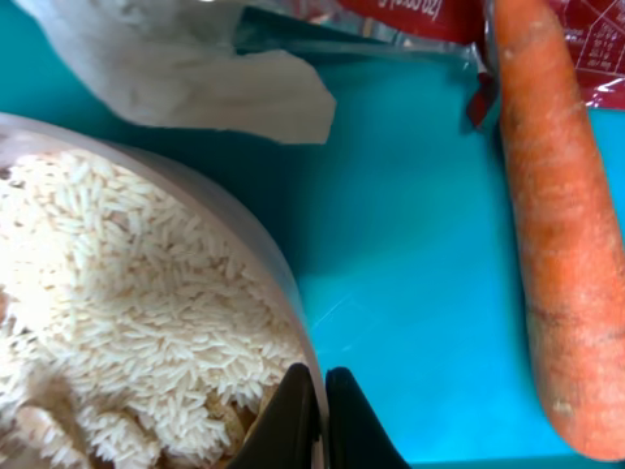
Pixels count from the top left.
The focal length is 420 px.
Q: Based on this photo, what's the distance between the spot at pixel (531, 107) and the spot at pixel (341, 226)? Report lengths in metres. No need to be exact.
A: distance from the spot at pixel (531, 107) to the spot at pixel (341, 226) is roughly 0.05 m
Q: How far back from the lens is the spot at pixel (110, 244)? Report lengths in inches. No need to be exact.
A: The camera is separated from the spot at pixel (110, 244) by 4 in.
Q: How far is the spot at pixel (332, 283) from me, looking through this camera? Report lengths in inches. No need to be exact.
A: From where the picture was taken, the spot at pixel (332, 283) is about 5 in away.
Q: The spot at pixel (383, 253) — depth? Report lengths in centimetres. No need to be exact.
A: The camera is separated from the spot at pixel (383, 253) by 12 cm.
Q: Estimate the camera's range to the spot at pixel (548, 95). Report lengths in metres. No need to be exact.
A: The camera sees the spot at pixel (548, 95) at a depth of 0.09 m.
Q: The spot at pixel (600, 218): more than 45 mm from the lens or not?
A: yes
